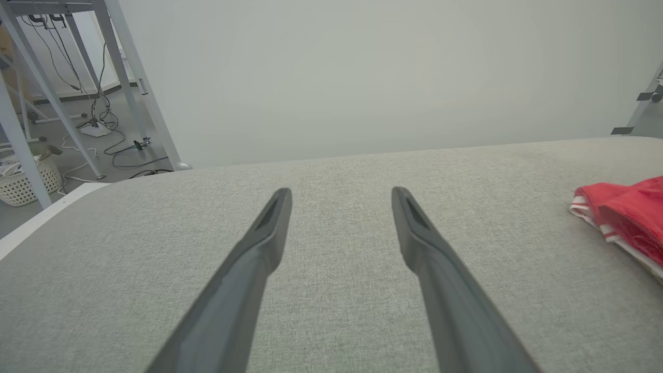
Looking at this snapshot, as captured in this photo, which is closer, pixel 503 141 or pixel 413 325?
pixel 413 325

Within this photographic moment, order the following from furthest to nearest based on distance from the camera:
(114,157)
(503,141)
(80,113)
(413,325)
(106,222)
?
(80,113)
(114,157)
(503,141)
(106,222)
(413,325)

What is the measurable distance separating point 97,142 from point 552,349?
78.78 inches

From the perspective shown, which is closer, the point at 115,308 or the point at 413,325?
the point at 413,325

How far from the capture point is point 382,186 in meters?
0.306

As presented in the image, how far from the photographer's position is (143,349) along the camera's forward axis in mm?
166

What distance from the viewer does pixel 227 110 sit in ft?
1.872

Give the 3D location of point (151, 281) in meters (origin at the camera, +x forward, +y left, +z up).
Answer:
(0.210, 0.153, -0.090)

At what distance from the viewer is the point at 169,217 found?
0.283 m

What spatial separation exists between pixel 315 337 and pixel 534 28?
668 mm

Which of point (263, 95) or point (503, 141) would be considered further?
point (503, 141)

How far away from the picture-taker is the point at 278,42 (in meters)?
0.494

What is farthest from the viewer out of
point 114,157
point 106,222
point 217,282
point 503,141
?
point 114,157

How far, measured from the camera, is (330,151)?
0.636m

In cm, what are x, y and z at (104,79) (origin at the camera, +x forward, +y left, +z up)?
(212.6, 197.4, 86.0)

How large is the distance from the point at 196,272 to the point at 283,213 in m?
0.176

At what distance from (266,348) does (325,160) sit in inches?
10.38

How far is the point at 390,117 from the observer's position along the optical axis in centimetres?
58.8

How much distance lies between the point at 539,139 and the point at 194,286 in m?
0.798

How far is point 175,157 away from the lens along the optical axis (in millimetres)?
639

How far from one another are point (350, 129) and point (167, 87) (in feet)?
1.359

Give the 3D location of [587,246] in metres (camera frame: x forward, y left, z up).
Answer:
(0.212, -0.228, -0.062)

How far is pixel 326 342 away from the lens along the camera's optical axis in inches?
6.48
